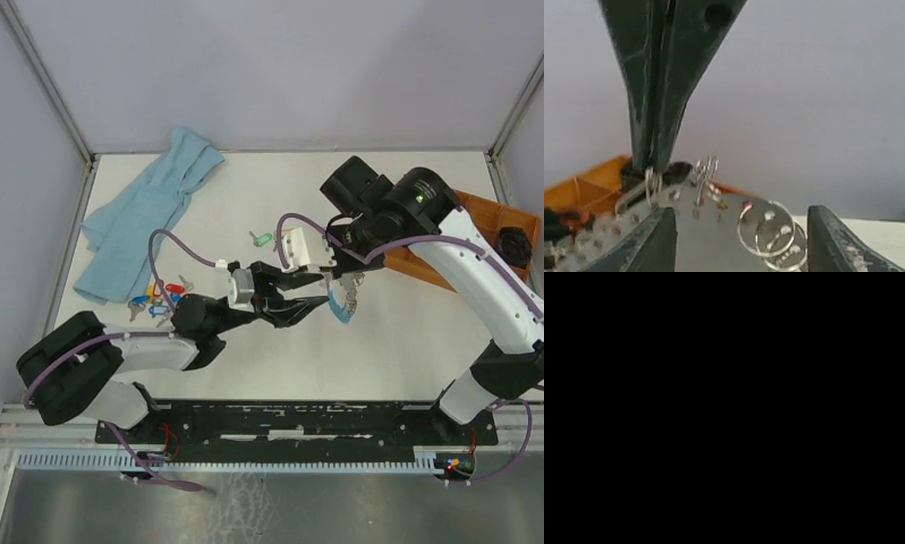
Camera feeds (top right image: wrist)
What's the depth to pixel (703, 244) (millimetres)?

207

For this image, determine the depth of pixel (548, 201). Measure in millimetres.

700

Tell me the distance between the camera and pixel (660, 11). Measure in millimetres.

149

What depth does the camera see pixel (614, 81) at (millimetres)?

766

Measure pixel (600, 54) to pixel (548, 201), straight line. Measure in millimetres.

216

